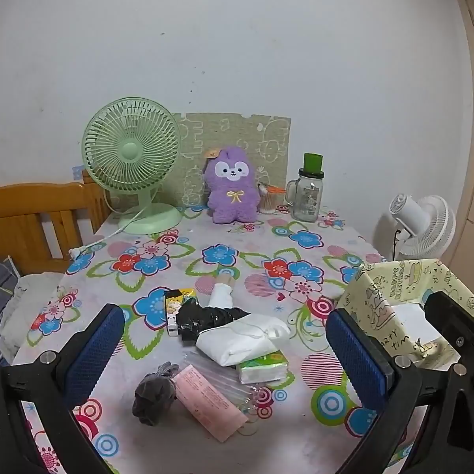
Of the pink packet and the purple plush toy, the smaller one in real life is the pink packet.
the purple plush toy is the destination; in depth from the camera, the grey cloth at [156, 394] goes farther
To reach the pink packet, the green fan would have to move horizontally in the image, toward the right.
